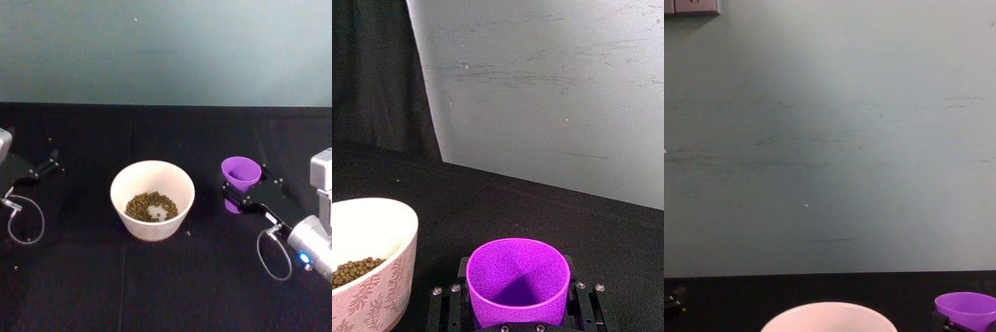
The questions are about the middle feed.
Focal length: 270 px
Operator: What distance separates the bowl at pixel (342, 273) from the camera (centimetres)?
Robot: 25.1 centimetres
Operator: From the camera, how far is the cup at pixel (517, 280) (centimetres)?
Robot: 16.4 centimetres
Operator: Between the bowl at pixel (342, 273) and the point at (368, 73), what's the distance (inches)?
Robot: 29.5 inches
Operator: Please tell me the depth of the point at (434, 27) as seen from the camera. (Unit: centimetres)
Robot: 84.0 centimetres
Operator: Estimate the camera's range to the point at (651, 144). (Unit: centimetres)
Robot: 61.1 centimetres
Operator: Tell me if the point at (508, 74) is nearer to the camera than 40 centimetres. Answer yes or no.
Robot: no
